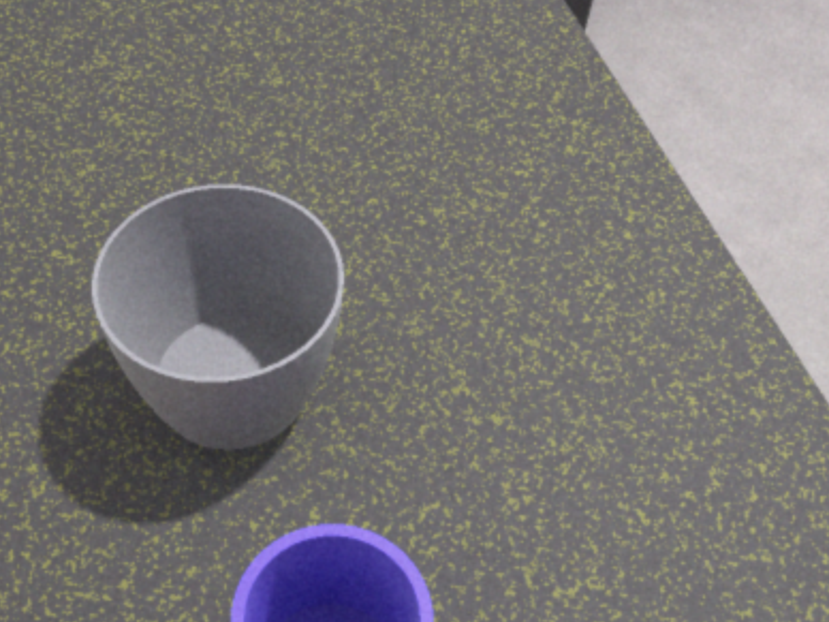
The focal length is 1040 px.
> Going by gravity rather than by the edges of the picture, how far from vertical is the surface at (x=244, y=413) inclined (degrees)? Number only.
9
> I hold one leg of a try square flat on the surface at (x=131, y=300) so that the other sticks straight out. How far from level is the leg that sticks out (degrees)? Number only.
10
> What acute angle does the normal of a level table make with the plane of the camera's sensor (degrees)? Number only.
53
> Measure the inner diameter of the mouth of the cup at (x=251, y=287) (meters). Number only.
0.087
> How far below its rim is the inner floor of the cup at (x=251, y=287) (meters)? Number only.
0.067
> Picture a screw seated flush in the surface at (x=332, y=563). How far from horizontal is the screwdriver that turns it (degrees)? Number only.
1
